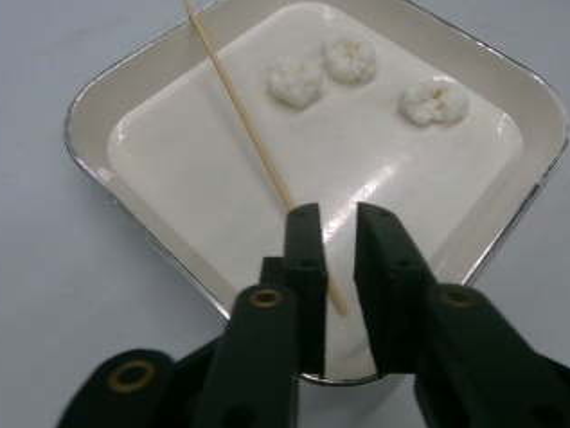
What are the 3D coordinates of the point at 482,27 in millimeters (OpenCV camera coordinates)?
(101, -95, 195)

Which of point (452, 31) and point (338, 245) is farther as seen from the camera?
point (452, 31)

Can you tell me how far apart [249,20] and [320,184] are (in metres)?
0.09

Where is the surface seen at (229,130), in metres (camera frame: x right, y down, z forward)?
(-0.023, -0.035, 0.163)

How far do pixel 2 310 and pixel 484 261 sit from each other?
0.17m

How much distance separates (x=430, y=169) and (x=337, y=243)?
0.164ft

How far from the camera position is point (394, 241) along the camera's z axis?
0.08 m

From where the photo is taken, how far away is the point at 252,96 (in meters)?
0.17

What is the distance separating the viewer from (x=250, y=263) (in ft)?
0.45

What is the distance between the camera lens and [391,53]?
181 millimetres

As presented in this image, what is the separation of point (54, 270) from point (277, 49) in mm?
132

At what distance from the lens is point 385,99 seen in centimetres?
16.9

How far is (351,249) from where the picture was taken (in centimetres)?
13.9

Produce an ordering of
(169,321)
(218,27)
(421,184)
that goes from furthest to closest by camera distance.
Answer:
(218,27) → (421,184) → (169,321)

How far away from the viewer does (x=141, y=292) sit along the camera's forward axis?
135mm

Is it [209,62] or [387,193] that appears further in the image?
[209,62]

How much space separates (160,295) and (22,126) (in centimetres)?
9.9

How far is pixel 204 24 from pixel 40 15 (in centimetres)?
9.1

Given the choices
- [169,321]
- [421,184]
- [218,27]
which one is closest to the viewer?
[169,321]

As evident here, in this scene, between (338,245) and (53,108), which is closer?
(338,245)

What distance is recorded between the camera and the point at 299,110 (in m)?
0.17

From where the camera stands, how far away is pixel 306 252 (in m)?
0.08

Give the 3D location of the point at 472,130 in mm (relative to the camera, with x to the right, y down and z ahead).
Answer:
(79, -35, 162)
